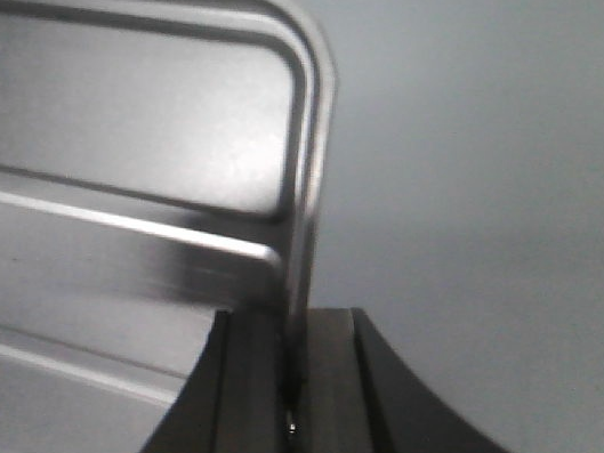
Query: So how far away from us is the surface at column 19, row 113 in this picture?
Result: Looks like 13.8 cm.
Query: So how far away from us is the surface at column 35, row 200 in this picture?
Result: Looks like 13.6 cm.
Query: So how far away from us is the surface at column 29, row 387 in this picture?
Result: Looks like 14.8 cm.
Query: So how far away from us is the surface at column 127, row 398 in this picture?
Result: Looks like 14.3 cm.
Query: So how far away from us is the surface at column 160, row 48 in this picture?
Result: Looks like 12.7 cm.
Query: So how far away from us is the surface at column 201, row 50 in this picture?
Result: Looks like 12.5 cm.
